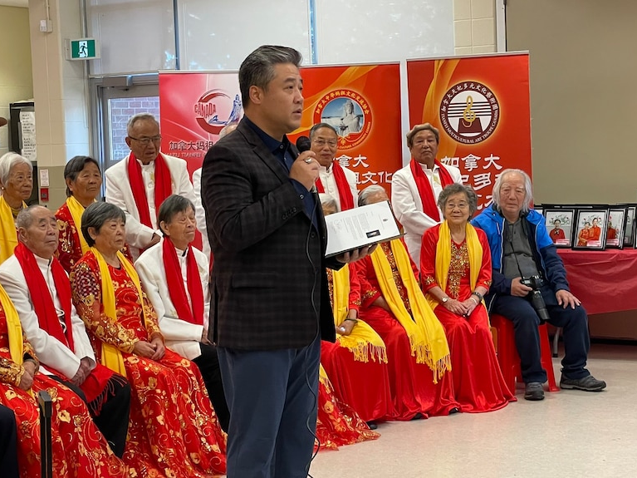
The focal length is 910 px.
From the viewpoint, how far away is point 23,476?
3.10 meters

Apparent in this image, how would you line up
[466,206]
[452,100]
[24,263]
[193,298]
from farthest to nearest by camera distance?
[452,100]
[466,206]
[193,298]
[24,263]

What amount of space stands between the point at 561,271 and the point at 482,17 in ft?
7.36

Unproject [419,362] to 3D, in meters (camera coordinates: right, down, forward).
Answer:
(0.52, 0.64, 4.70)

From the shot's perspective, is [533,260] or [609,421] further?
[533,260]

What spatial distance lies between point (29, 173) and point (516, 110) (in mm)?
3241

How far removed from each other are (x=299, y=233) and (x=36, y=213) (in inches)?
69.6

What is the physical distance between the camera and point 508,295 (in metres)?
5.26

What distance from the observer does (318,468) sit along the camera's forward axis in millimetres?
3805

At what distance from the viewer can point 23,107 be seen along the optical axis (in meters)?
9.51

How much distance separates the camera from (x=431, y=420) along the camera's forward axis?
182 inches

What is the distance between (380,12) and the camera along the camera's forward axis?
7280mm

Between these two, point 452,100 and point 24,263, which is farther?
point 452,100

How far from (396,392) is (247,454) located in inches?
102

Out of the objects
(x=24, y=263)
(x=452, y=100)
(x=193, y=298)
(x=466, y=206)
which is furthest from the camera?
(x=452, y=100)

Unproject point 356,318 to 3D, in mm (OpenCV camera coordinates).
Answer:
(196, 410, 4673)

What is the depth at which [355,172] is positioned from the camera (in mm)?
6400

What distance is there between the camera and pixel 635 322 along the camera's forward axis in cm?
646

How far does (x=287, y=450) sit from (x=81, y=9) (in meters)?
6.92

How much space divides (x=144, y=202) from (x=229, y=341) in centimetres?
297

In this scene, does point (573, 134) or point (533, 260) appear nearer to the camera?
point (533, 260)

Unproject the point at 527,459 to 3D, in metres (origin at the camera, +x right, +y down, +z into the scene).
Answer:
(0.88, 0.92, 3.82)

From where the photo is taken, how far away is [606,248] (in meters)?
5.91
